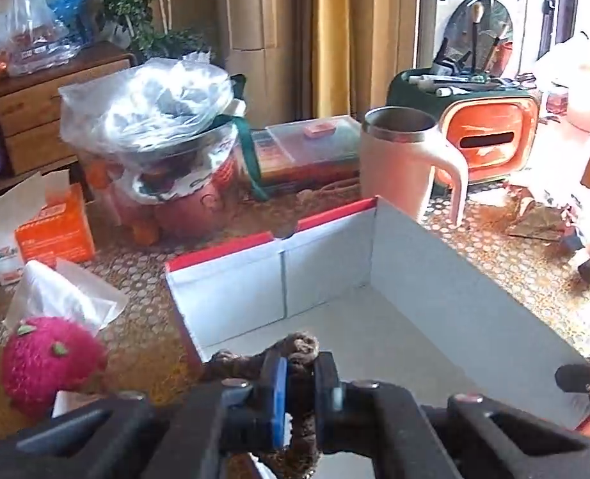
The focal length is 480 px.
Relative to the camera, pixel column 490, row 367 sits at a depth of 0.36m.
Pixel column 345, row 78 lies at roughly 1.77m from the camera.
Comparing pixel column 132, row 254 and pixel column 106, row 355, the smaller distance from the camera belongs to pixel column 106, row 355.
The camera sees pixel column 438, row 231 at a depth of 0.58m.
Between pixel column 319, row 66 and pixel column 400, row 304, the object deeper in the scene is pixel column 319, row 66.
